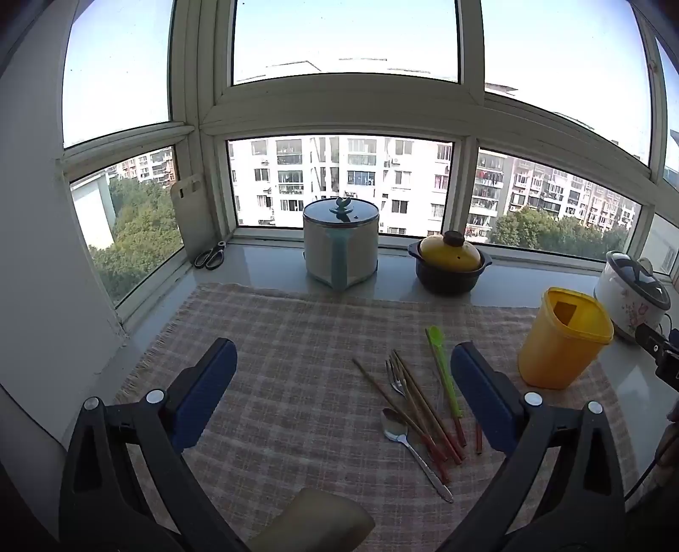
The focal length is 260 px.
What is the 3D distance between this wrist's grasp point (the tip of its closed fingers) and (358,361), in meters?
0.298

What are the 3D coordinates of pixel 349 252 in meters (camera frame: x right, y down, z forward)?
(0.016, -0.032, 0.513)

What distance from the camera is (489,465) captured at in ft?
0.754

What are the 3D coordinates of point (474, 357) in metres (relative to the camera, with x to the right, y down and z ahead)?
(0.053, 0.035, 0.090)

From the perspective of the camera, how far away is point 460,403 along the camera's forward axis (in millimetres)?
324

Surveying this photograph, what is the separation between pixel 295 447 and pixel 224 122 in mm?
728

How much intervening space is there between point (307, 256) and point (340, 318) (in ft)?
0.567

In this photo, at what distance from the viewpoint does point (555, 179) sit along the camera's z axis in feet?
1.802

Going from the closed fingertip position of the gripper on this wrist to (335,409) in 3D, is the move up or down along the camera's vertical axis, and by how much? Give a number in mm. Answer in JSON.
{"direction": "down", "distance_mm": 163}

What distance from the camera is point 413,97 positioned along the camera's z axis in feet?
1.585

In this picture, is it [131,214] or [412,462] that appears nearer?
[412,462]

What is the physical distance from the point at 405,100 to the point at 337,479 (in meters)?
0.698

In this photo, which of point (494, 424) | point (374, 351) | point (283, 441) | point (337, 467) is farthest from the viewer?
point (374, 351)

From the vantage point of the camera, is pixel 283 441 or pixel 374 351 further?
pixel 374 351

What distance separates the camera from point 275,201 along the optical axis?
0.745m

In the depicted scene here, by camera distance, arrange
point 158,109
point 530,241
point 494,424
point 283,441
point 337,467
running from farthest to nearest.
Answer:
point 530,241
point 158,109
point 283,441
point 337,467
point 494,424

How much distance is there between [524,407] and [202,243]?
31.19 inches

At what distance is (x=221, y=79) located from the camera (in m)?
0.505

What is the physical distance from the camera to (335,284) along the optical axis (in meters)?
0.520

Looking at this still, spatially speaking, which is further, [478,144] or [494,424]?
[478,144]

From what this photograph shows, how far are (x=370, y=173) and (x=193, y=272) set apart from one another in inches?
21.39

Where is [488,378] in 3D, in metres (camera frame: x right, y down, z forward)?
(0.053, 0.040, 0.077)

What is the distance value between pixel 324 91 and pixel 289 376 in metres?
0.600

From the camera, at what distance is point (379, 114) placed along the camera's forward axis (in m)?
0.521

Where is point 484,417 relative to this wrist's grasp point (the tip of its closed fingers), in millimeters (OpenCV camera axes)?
(53, 20, -56)

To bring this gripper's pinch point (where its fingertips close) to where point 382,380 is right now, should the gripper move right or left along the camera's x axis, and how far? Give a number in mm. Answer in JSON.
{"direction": "right", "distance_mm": 64}

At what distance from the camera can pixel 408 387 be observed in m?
0.357
